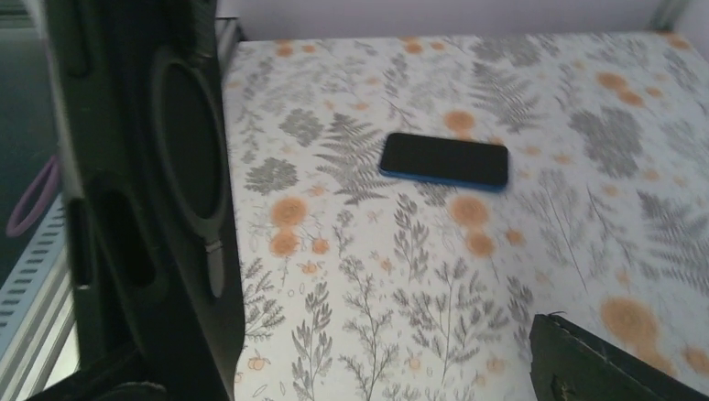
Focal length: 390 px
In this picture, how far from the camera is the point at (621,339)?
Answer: around 13 inches
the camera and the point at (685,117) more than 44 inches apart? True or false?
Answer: false
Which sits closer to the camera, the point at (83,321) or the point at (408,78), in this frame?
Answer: the point at (83,321)
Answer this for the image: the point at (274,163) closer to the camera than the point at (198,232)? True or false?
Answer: false
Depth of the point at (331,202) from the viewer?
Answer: around 17 inches
